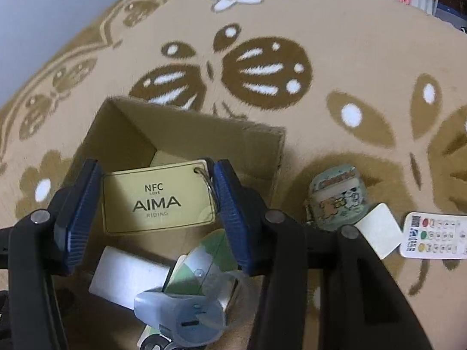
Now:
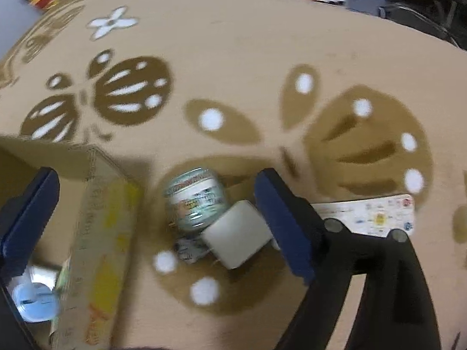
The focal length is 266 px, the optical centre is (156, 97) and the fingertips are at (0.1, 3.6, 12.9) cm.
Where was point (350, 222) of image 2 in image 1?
[456, 236]
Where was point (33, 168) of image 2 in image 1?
[150, 142]
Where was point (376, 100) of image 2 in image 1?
out of view
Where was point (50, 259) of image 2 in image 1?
[154, 250]
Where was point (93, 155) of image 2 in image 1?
[282, 135]
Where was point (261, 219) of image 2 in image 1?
[396, 225]
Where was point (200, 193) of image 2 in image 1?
[348, 192]
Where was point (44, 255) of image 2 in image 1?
[146, 245]
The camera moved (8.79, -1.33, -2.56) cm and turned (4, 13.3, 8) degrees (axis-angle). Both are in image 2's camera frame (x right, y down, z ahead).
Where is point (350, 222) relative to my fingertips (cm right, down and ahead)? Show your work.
Match in image 1: (456, 236)
Lens distortion: too large to triangulate
Depth ≈ 16.2 cm
Right of the camera ≈ 16.5 cm
Down from the camera ≈ 10.6 cm
Offset = (right, down, depth) − fingertips = (16.5, 10.6, 16.2) − (0.1, 3.6, 12.9) = (16.4, 7.0, 3.3) cm
Between the fingers? no
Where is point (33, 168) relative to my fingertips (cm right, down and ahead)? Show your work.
Match in image 1: (150, 142)
Lens distortion: too large to triangulate
Depth ≈ 28.5 cm
Right of the camera ≈ -14.6 cm
Down from the camera ≈ 8.4 cm
Offset = (right, down, depth) − fingertips = (-14.6, 8.4, 28.5) − (0.1, 3.6, 12.9) = (-14.7, 4.8, 15.6) cm
Between the fingers? no
